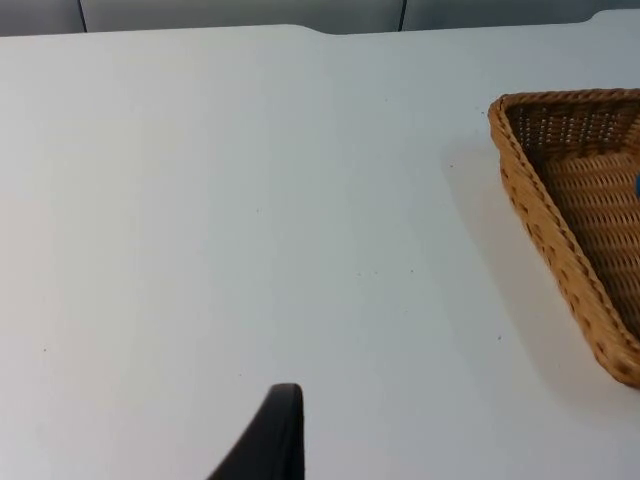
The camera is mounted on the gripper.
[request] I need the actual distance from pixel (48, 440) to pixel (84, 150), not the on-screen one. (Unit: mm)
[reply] 294
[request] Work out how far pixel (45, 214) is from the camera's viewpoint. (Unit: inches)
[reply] 21.0
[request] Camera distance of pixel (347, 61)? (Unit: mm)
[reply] 723
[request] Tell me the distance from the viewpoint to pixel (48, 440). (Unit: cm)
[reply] 40.5
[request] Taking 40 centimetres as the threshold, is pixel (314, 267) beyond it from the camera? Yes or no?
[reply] yes
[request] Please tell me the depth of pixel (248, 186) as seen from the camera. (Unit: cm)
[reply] 57.3
